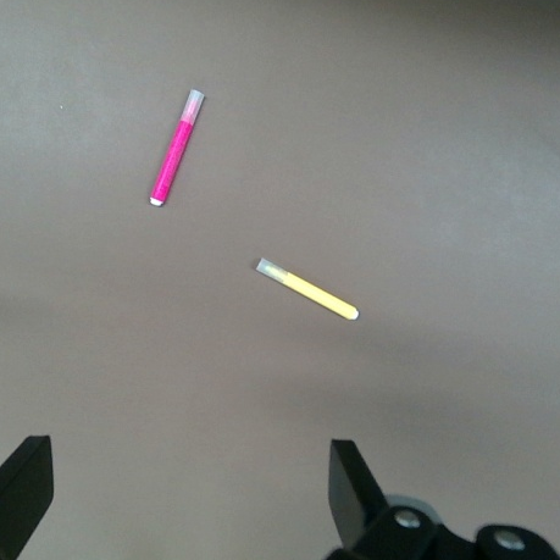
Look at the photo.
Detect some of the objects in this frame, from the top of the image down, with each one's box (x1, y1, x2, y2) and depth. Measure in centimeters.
- pink marker: [150, 89, 204, 206]; 53.9 cm
- yellow marker: [256, 259, 359, 320]; 56.0 cm

